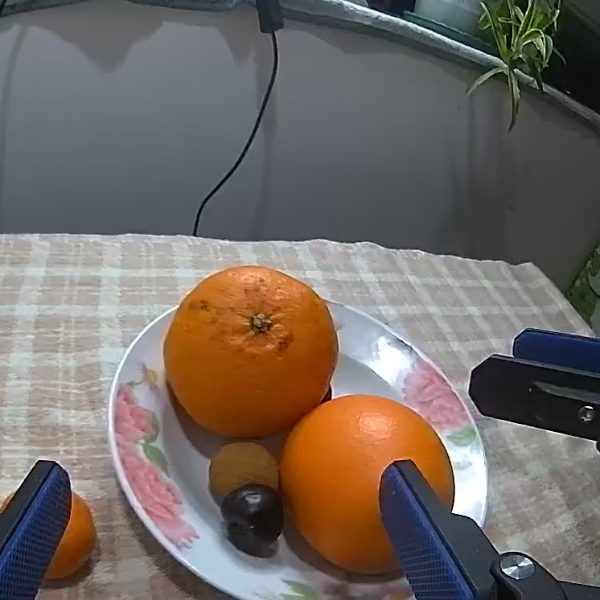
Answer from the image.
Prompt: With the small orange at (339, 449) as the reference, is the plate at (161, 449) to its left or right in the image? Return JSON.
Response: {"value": "left"}

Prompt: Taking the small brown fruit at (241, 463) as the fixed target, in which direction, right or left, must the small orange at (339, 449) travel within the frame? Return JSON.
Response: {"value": "left"}

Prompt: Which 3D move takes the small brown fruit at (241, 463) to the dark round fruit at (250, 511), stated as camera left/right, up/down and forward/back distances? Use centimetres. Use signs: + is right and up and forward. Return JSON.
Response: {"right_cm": 0.3, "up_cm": -1.2, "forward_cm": -2.4}

